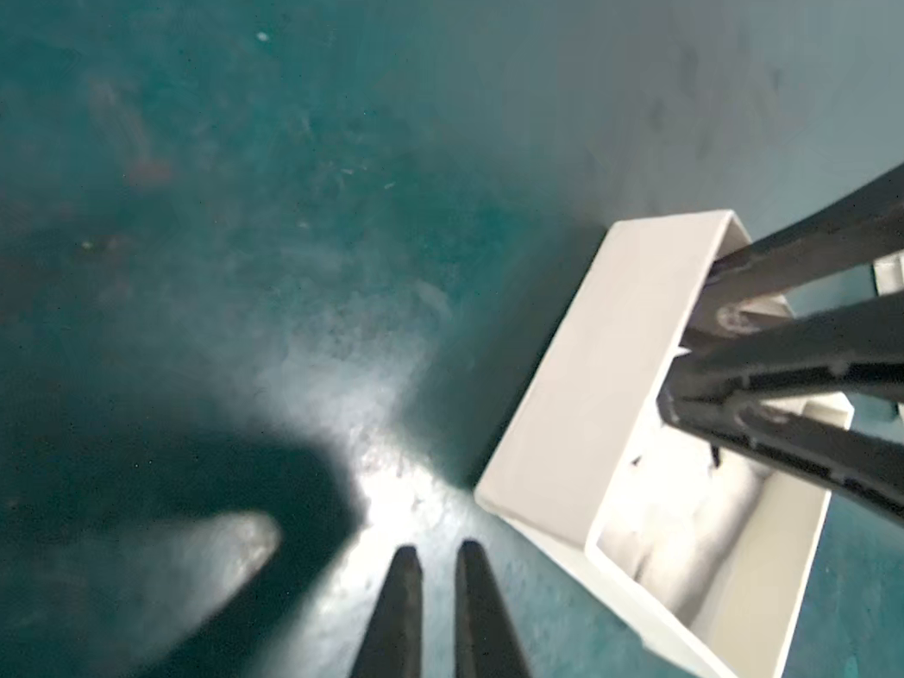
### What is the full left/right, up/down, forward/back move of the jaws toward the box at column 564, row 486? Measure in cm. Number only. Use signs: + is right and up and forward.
[2.4, 0.3, 1.7]

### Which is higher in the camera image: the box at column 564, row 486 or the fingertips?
the box at column 564, row 486

